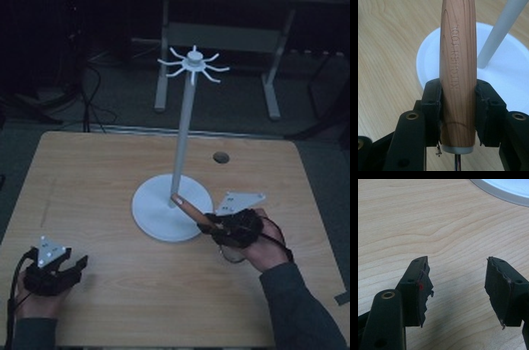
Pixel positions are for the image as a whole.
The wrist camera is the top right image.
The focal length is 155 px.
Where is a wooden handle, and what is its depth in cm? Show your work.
Pixel: (458, 64)
Endpoints: (440, 77), (476, 77)
Apparent size = 476 - 440 = 36 px
Actual size ≈ 2.3 cm
Depth = focal length * actual size / apparent size = 155 * 2.3 / 36 = 9.9 cm
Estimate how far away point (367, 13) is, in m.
0.307
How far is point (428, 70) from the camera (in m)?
0.241
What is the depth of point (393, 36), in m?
0.284
